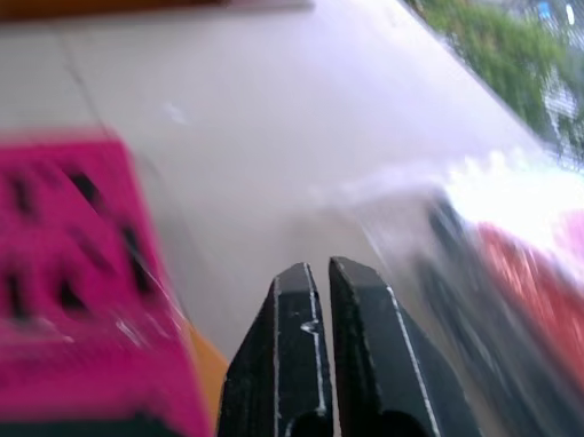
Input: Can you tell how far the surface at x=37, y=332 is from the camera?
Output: ~12 cm
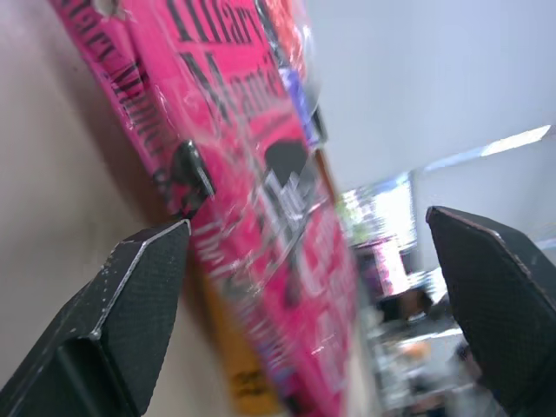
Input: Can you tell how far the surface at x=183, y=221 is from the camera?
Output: ~10 cm
